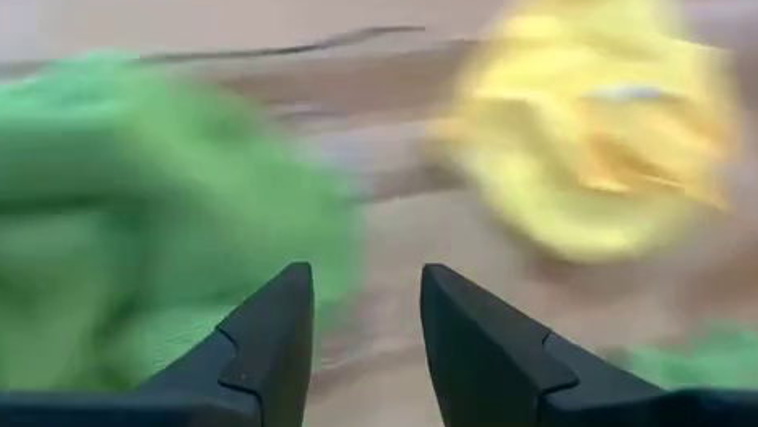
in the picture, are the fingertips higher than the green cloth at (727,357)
yes
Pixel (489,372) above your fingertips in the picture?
no
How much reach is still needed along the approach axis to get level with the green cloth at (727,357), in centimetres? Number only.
20.4
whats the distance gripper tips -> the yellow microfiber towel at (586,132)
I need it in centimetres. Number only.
28.0
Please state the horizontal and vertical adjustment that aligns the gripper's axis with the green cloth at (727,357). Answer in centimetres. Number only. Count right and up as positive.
+26.7, -17.0
